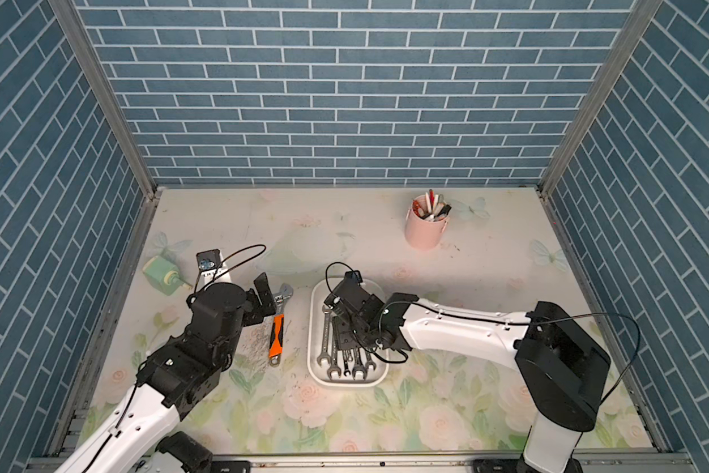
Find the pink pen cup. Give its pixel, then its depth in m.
(423, 231), 1.036 m
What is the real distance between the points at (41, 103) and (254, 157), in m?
0.517
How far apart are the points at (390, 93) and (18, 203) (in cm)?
81.1
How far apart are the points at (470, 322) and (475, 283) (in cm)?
50.1
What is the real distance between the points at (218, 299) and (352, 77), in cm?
65.8
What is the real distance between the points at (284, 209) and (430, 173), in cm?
44.5
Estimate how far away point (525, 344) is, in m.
0.495
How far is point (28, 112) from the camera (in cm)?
77.2
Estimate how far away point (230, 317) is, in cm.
56.6
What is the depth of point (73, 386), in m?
0.908
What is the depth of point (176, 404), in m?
0.506
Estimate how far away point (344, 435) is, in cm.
81.2
